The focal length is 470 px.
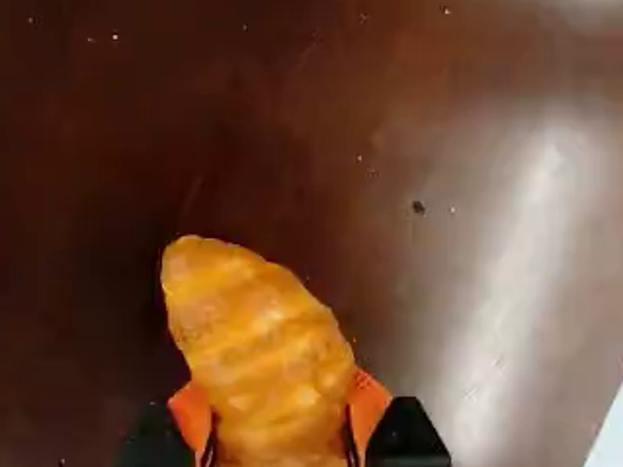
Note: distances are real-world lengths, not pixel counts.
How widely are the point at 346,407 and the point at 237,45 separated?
0.15 meters

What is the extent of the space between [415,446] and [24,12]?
204mm

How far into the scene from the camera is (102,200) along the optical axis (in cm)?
19.2

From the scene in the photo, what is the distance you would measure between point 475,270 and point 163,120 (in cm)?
16.2

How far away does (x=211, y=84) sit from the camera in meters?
0.20

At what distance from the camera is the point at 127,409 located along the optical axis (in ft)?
0.67

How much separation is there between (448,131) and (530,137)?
1.64 inches

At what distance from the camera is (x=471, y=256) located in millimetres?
235

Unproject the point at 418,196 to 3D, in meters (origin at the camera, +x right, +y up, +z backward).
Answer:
(0.049, 0.016, -0.225)

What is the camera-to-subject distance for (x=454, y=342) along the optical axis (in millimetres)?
240

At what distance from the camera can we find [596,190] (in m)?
0.25

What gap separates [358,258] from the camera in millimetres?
222

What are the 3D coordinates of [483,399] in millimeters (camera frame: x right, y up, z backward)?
(93, -90, -249)

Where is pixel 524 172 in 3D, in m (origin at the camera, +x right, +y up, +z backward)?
(0.101, 0.028, -0.236)

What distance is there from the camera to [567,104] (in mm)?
236

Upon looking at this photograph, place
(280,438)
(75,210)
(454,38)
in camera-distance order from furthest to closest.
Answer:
(454,38), (75,210), (280,438)

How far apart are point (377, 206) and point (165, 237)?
97 mm

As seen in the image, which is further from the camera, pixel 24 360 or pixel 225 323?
pixel 24 360

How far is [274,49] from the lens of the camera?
202 mm

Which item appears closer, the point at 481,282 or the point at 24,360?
the point at 24,360

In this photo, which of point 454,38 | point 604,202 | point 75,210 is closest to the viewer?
point 75,210

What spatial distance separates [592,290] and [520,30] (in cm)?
13.5

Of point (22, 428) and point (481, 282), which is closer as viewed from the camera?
point (22, 428)
